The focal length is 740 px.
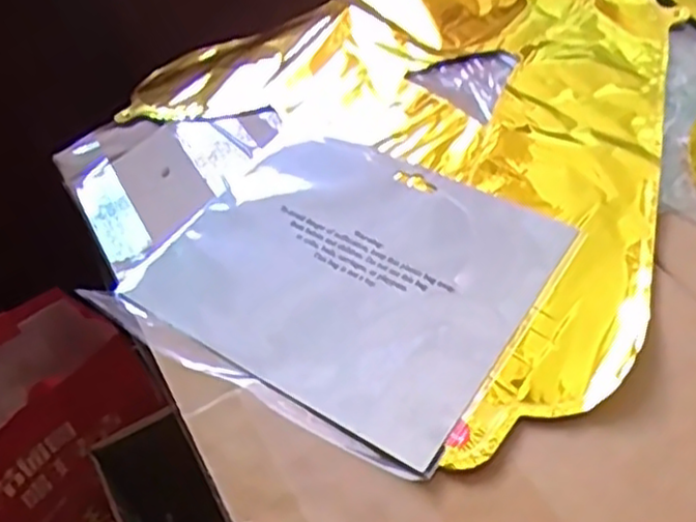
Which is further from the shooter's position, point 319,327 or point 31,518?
point 31,518

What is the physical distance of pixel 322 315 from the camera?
1.280ft

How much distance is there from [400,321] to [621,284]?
0.376ft

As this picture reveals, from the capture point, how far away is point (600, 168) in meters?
0.443

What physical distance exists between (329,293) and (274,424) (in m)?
0.081

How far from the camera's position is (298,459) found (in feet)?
1.119

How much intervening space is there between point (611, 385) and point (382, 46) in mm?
309

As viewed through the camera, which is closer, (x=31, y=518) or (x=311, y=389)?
(x=311, y=389)

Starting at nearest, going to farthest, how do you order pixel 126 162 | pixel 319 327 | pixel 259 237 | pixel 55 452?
pixel 319 327 < pixel 259 237 < pixel 126 162 < pixel 55 452

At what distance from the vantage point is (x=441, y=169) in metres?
0.453

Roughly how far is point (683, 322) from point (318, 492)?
196 millimetres

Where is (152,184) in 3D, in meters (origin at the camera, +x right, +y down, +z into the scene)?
(-0.126, -0.049, 0.477)

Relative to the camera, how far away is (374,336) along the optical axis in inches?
14.82

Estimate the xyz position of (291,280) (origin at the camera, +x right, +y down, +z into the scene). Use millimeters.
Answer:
(-31, 11, 411)

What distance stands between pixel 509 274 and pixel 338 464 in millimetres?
139

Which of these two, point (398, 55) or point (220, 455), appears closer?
point (220, 455)

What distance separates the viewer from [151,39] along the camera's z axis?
2.775ft

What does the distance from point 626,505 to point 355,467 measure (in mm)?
116

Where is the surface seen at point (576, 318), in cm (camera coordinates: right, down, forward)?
(11.3, 2.9, 36.7)

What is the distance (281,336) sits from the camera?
38.7 centimetres

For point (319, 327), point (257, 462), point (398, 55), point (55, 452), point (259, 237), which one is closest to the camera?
point (257, 462)

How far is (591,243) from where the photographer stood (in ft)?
1.318

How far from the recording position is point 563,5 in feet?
1.869
